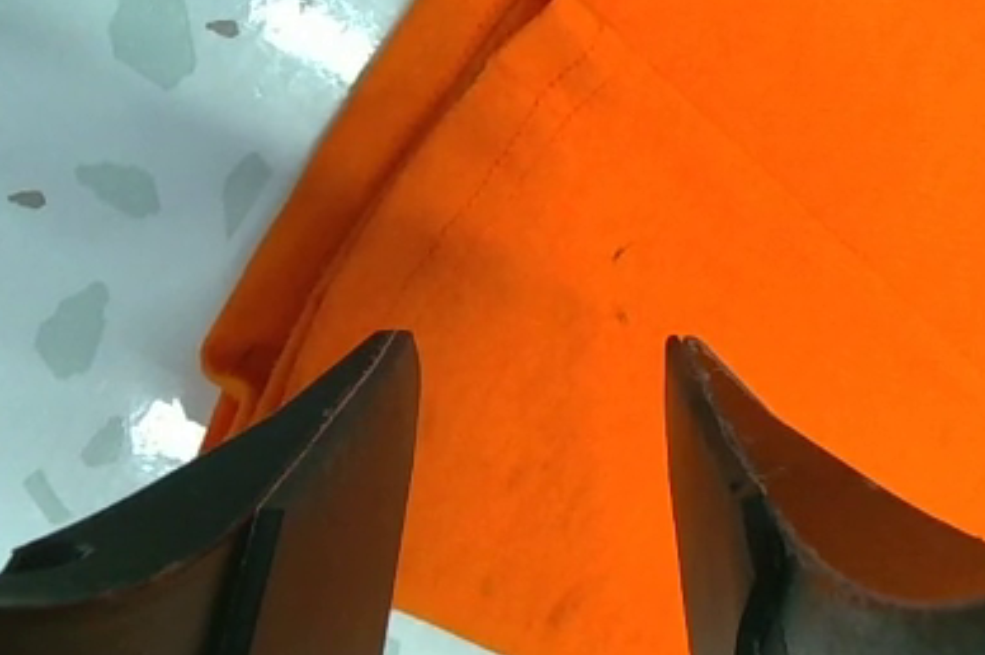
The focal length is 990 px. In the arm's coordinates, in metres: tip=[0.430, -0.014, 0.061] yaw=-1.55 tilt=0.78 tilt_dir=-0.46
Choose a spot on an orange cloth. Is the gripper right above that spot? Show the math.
Orange cloth: at (907, 41)
Spot straight below the gripper: (447, 280)
Error right in the image: about 0.112 m
Error up in the image: about 0.045 m
Image right, in the arm's axes = (cos(yaw), sin(yaw)) = (cos(-1.55), sin(-1.55)) = (0.021, -1.000)
Image up, in the arm's axes = (-sin(yaw), cos(yaw)) = (1.000, 0.021)
Move = error right * image right + error up * image up = 0.112 * (0.021, -1.000) + 0.045 * (1.000, 0.021) = (0.047, -0.111) m
New position = tip + move = (0.430, -0.014) + (0.047, -0.111) = (0.477, -0.125) m
Distance to move = sqrt(0.047^2 + (-0.111)^2) = 0.121 m
Lined up (within 0.02 m)? 0.121 >= 0.02, so no
